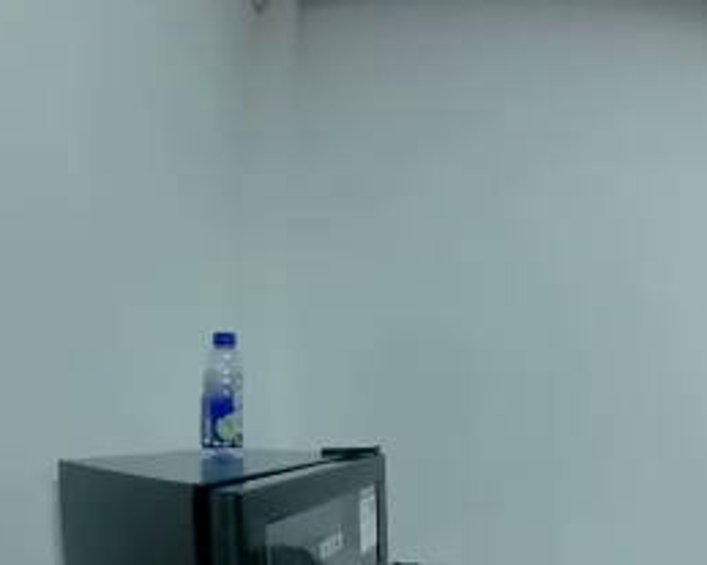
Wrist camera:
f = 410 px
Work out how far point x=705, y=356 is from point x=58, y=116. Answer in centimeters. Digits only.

156.6

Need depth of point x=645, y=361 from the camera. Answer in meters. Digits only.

0.921

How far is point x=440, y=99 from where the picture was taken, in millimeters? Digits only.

1281

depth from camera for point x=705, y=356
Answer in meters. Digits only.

0.881

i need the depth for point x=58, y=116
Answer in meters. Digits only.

0.653

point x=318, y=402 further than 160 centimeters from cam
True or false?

False.

